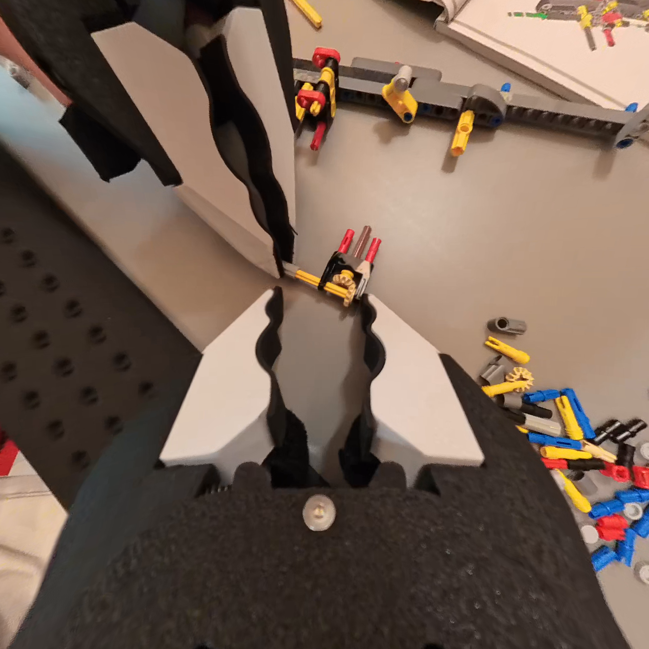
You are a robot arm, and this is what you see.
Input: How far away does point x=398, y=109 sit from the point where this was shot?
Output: Point x=398, y=109 sits about 0.16m away.
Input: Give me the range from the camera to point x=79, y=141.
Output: That's 0.10m.
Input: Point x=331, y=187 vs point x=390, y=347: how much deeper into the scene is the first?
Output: Just about 0.07m.
